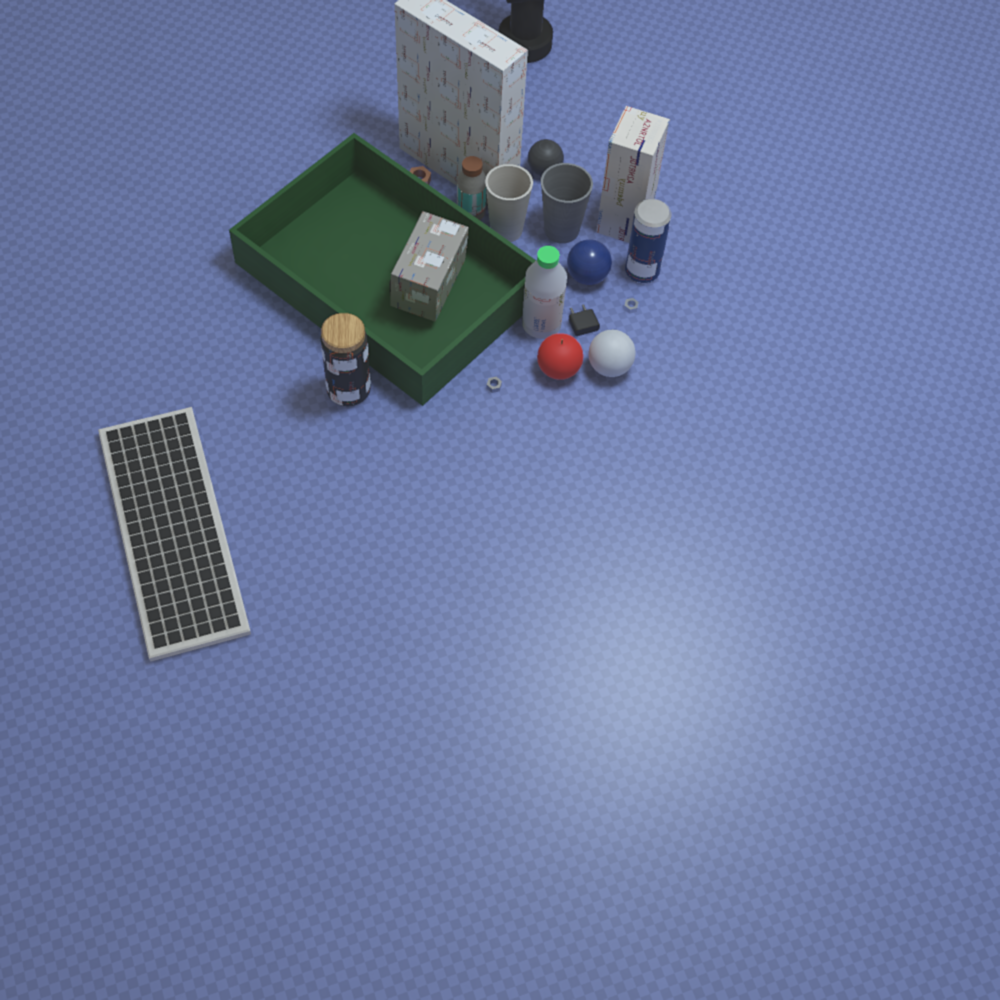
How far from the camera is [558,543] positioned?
196.3 cm

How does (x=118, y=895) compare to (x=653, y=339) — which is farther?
(x=653, y=339)

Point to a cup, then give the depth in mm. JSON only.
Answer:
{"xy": [508, 199], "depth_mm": 2123}

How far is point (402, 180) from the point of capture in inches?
86.69

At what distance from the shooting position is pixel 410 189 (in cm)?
220.3

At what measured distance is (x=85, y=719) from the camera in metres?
1.82

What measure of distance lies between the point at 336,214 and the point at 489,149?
0.856 ft

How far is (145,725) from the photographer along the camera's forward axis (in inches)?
71.43

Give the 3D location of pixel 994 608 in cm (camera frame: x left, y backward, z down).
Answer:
(-65.4, -193.6, 14.3)

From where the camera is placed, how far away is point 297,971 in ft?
5.49

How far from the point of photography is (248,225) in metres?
2.14

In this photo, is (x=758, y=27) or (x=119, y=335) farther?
(x=758, y=27)

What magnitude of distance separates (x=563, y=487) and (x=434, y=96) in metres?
0.62

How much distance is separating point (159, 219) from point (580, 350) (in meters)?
0.68

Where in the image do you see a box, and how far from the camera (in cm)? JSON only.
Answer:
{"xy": [428, 266], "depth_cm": 206.5}

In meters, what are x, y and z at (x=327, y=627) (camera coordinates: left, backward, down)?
(0.223, -1.889, 0.165)

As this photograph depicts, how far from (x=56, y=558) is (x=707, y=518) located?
2.852 ft

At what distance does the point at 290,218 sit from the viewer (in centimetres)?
221.3

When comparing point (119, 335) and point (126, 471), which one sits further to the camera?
point (119, 335)
